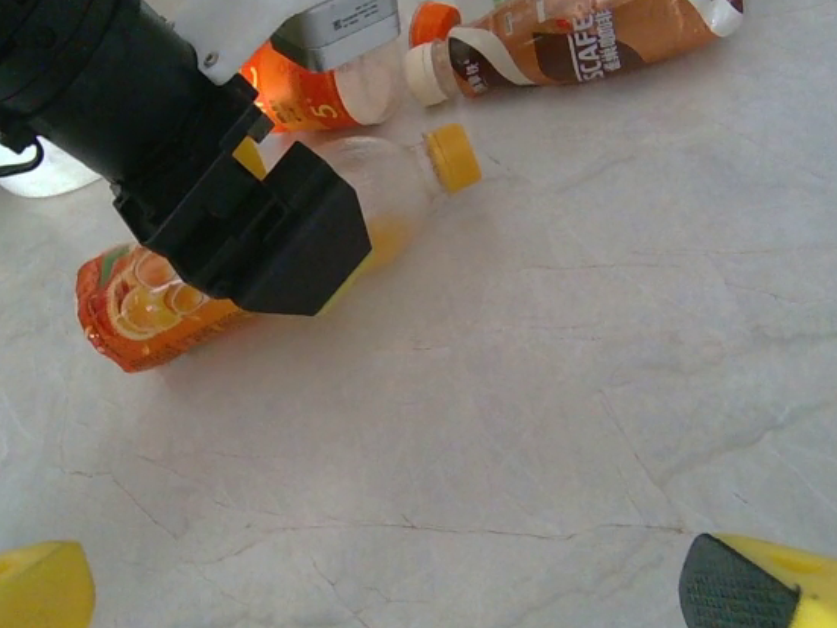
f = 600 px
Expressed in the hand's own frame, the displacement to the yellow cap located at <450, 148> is 3.2 centimeters to the right, 3.1 centimeters up and 22.5 centimeters forward.
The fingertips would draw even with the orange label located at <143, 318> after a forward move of 18.9 centimeters.
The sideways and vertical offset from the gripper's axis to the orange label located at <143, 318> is 11.3 centimeters to the left and 4.1 centimeters down.
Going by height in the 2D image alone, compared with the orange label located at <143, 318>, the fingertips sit lower.
